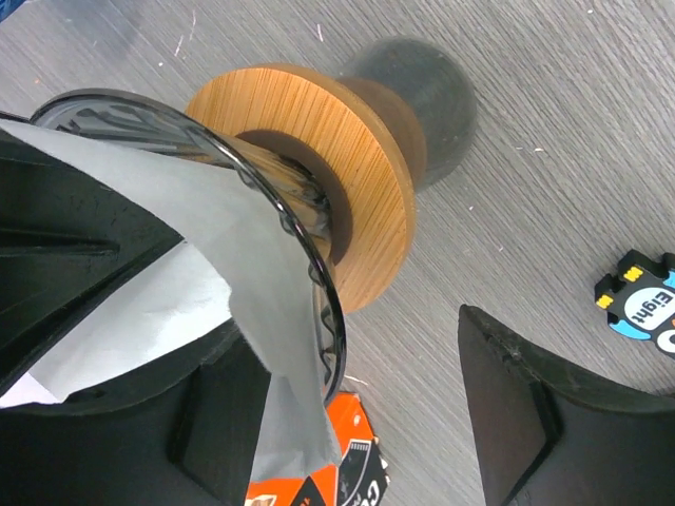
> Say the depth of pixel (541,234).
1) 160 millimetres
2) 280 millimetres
2
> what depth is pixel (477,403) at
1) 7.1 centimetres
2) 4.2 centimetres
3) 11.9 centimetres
3
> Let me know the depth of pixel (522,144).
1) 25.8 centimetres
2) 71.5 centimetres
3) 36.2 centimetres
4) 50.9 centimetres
1
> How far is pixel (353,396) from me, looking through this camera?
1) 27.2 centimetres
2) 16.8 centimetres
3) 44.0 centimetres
3
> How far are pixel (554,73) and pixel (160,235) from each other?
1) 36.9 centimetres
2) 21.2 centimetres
2
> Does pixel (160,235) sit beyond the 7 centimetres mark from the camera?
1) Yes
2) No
1
